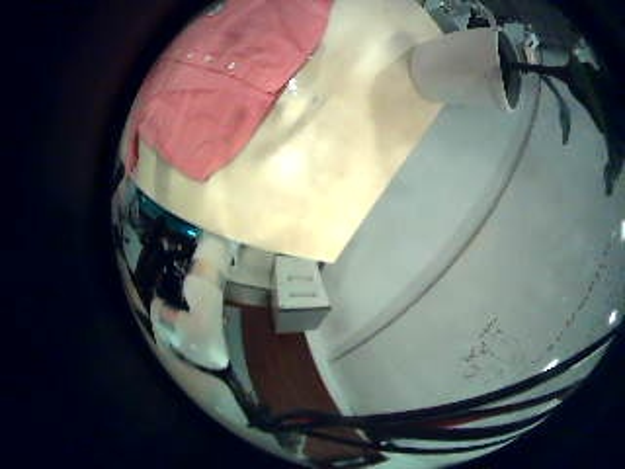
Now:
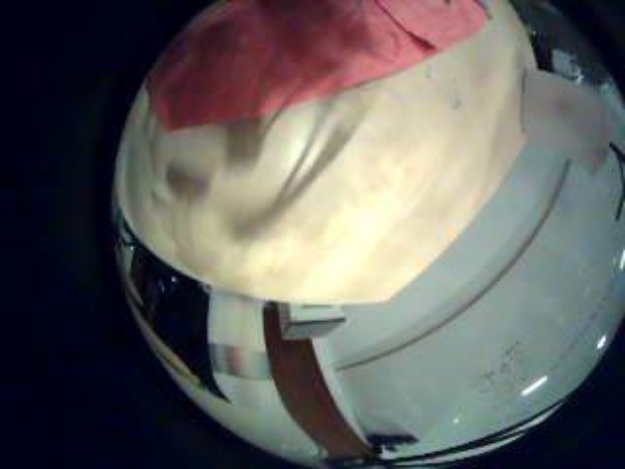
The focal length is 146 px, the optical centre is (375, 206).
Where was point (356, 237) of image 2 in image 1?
[274, 187]
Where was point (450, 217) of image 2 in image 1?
[352, 177]
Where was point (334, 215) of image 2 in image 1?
[258, 172]
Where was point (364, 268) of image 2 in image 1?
[289, 215]
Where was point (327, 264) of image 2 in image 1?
[262, 207]
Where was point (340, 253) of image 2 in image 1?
[268, 198]
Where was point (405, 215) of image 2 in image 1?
[303, 173]
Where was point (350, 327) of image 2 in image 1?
[338, 315]
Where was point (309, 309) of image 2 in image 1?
[296, 298]
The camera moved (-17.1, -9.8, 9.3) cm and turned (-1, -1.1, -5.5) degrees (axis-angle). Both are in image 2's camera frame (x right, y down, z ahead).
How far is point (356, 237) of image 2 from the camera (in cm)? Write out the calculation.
Match in image 1: (274, 187)
Lens distortion: too large to triangulate
Depth by eye ≈ 16.7 cm
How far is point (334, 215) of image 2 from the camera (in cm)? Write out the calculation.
Match in image 1: (258, 172)
Lens distortion: too large to triangulate
Depth by eye ≈ 13.8 cm
